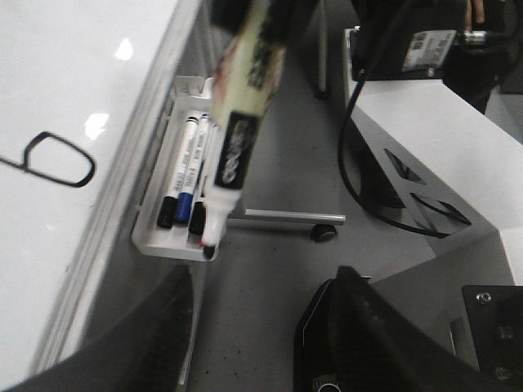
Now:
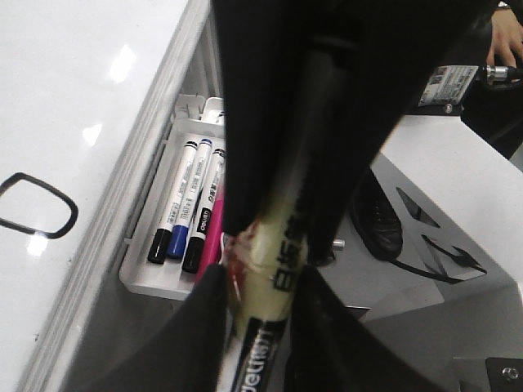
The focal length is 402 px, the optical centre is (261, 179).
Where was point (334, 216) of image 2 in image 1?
moved
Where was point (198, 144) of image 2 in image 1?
[198, 119]
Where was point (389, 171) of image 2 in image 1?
[376, 134]
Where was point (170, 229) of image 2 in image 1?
[176, 196]
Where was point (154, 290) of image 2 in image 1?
[164, 250]
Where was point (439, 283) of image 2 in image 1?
[430, 240]
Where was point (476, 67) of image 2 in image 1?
[454, 31]
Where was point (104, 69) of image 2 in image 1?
[109, 42]
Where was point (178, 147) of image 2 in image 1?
[180, 123]
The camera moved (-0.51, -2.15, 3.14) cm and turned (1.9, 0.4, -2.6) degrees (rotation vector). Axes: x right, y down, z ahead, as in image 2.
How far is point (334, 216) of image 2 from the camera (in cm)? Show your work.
Same point in image 1: it moved, so can't triangulate
Depth by eye ≈ 9.4 cm
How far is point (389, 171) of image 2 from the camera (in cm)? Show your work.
Same point in image 1: (376, 134)
Lens distortion: small
With the camera's turn undone = (376, 134) rotated by (-1.9, -0.4, 2.6) degrees = (374, 153)
Disparity in y = 153 - 171 = -18 px
Pixels from centre = 153 - 179 = -26 px
Depth = (focal length × move down - pixels from centre × move ahead) / disparity = (402 × (-2.15) - (-26) × 3.14) / (-18) = (-864.3 - (-81.64)) / (-18) = -782.66 / (-18) = 43.5 cm
